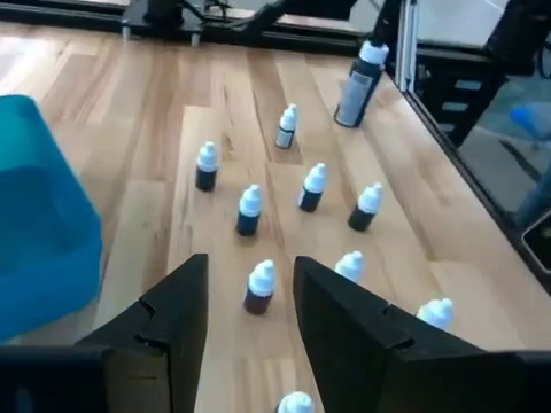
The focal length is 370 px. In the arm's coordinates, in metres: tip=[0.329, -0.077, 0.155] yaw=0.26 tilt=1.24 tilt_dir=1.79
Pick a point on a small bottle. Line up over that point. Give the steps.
Small bottle: pixel (260, 285)
Spot straight below the gripper: below the image
Error right in the image ≈ 0.028 m
Error up in the image ≈ 0.090 m
Image right, in the arm's axes = (cos(yaw), sin(yaw)) = (cos(0.26), sin(0.26)) = (0.966, 0.257)
Image up, in the arm's axes = (-sin(yaw), cos(yaw)) = (-0.257, 0.966)
Move = error right · image right + error up · image up = 0.028 · (0.966, 0.257) + 0.090 · (-0.257, 0.966) = (0.004, 0.094) m
Goal = tip + move = (0.329, -0.077) + (0.004, 0.094) = (0.333, 0.017) m
Distance to move = √(0.004² + 0.094²) = 0.094 m
Already lined up (within 0.02 m)? 0.094 ≥ 0.02, so no
